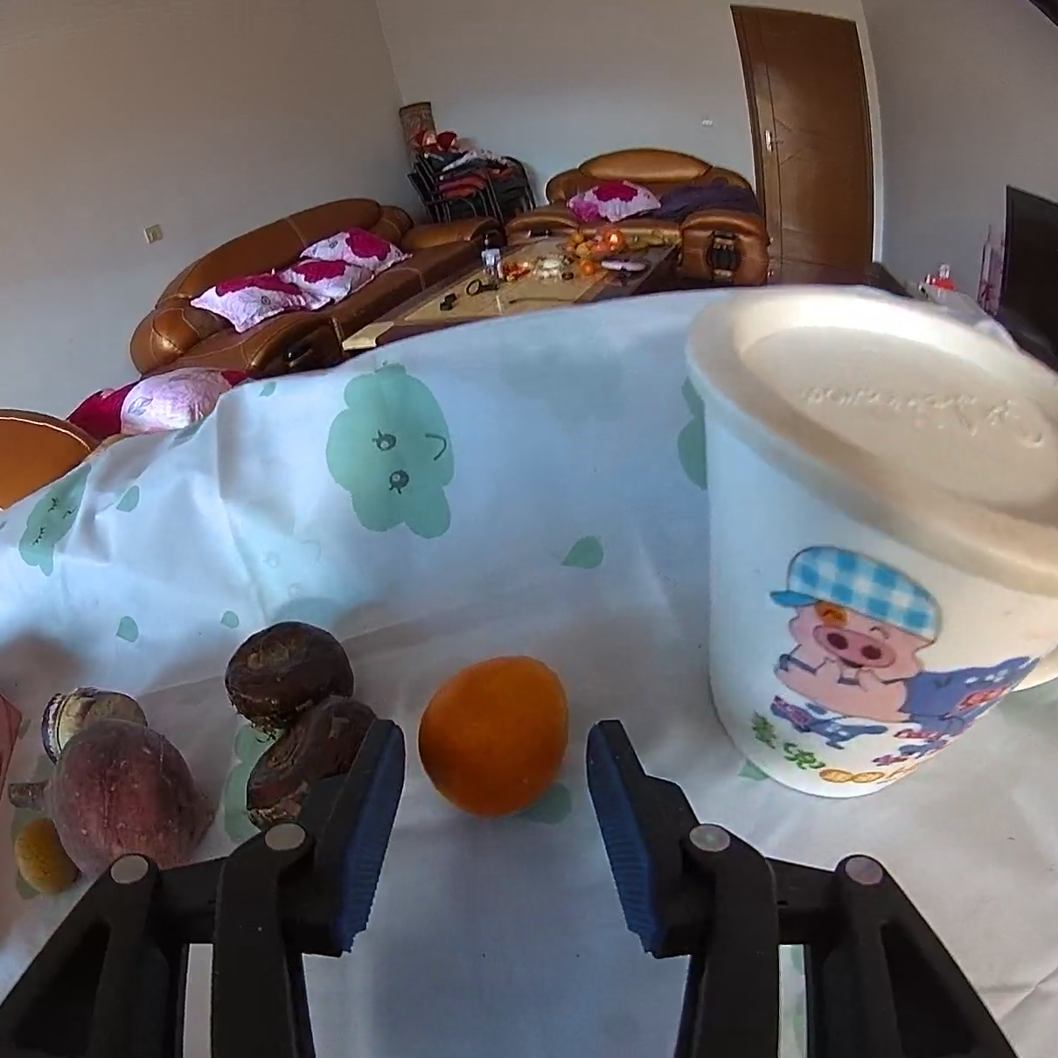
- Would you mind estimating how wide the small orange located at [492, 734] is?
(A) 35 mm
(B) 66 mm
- (A) 35 mm
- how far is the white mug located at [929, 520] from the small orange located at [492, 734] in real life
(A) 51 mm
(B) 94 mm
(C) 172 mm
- (B) 94 mm
